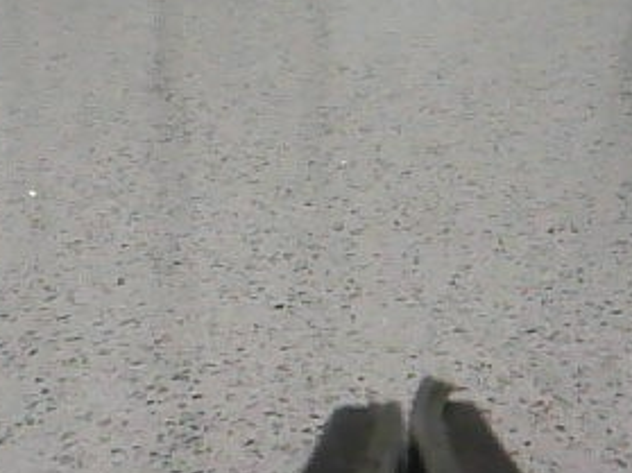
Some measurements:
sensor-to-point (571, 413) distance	25 cm
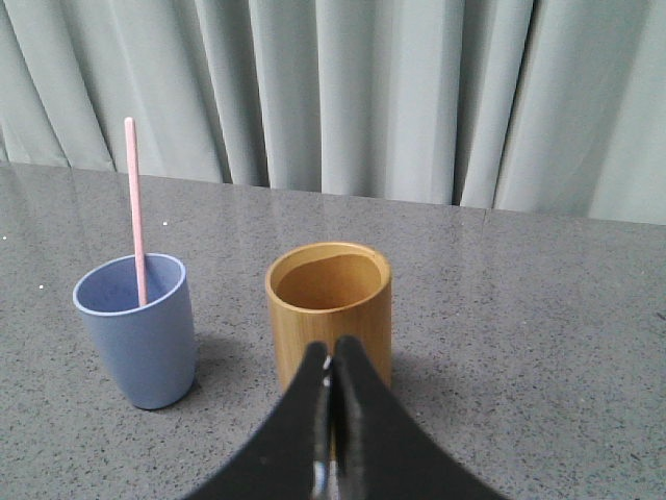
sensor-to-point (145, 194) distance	77 cm
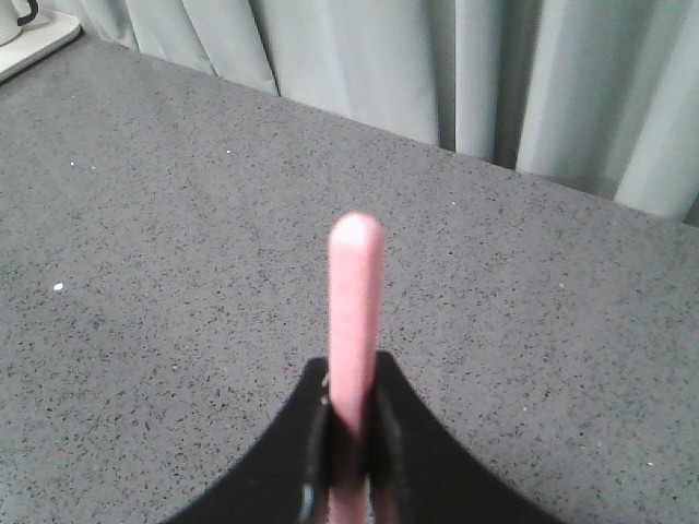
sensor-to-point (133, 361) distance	39 cm
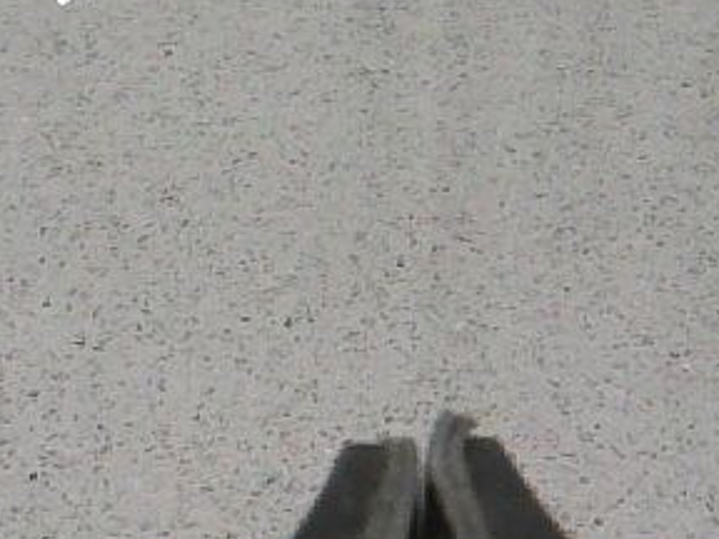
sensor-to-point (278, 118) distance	46 cm
